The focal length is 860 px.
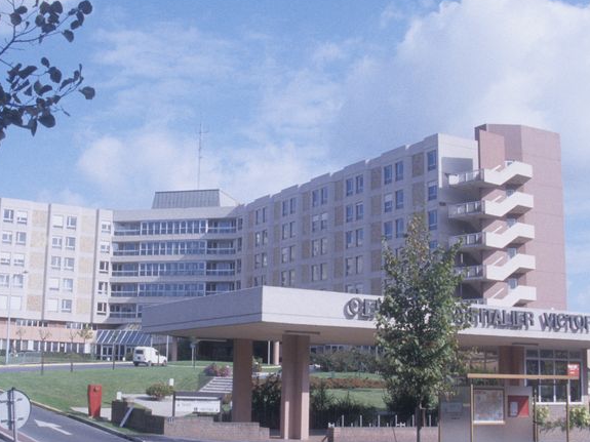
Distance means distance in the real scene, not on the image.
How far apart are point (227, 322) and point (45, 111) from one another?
21.5 m

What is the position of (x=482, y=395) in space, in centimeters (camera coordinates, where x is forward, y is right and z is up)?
(2463, 533, -495)

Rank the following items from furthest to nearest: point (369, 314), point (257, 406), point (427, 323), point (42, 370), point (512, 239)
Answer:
point (512, 239)
point (42, 370)
point (257, 406)
point (369, 314)
point (427, 323)

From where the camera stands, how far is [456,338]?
23930 millimetres

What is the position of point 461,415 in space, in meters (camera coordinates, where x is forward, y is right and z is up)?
(24.33, 4.66, -5.47)

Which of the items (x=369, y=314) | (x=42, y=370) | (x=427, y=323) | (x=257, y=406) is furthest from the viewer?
(x=42, y=370)

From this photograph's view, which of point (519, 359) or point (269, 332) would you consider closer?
point (269, 332)

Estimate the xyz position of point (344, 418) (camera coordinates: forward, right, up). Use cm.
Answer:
(3318, 189, -762)

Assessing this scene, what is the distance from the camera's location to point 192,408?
1274 inches

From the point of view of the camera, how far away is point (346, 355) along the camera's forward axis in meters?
67.3

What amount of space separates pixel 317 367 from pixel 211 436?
136 feet

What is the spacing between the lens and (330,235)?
261 ft

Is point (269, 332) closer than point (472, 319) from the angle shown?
No

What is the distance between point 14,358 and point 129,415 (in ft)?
164

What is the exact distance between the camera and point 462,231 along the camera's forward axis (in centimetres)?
6976

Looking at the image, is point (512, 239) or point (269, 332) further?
point (512, 239)

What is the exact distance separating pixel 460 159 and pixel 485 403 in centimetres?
4731

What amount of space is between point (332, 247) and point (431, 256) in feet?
181

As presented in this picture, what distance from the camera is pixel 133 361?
258 feet

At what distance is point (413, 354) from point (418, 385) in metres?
0.83

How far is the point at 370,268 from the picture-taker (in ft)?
245

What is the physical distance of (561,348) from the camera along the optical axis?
129 feet

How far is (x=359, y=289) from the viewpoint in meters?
75.5
